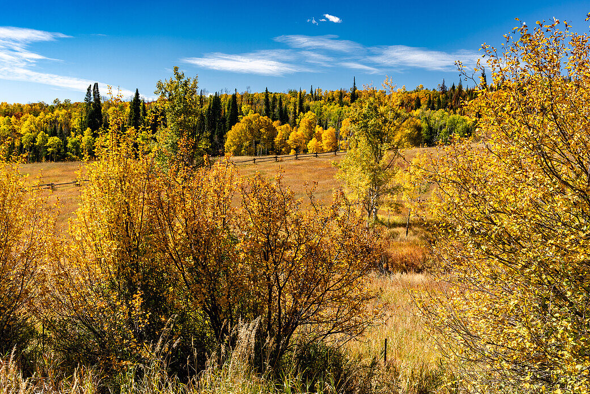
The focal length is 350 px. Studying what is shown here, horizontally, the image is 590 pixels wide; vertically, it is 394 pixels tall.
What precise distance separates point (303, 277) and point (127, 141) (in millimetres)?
4995

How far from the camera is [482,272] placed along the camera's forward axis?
16.4 feet

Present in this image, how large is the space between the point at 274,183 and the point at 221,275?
2031mm

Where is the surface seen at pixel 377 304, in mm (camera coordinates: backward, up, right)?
(-10722, -3278, 2501)

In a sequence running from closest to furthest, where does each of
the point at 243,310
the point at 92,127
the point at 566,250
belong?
the point at 566,250
the point at 243,310
the point at 92,127

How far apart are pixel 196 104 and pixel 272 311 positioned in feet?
54.5

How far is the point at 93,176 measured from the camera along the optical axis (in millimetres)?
7474

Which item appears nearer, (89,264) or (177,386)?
(177,386)

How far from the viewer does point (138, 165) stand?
779 centimetres

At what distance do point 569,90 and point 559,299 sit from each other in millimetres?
2523

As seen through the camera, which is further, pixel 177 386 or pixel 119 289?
pixel 119 289

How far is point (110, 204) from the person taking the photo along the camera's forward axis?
7322mm

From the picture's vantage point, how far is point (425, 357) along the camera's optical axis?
7.48m

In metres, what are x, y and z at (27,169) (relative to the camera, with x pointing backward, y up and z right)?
(-48.69, 3.78, -37.08)

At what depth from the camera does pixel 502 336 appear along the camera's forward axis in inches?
175

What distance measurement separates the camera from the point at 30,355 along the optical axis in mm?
6836

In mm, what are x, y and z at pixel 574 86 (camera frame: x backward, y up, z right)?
(-4280, 1331, 3382)

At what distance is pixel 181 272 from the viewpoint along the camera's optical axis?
22.0ft

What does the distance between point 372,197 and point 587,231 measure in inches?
678

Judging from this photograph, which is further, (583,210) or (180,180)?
(180,180)

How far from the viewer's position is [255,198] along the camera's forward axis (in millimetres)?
6599

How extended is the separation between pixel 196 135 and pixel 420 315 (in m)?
17.2

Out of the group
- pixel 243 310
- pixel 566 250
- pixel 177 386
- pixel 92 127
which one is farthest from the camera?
pixel 92 127
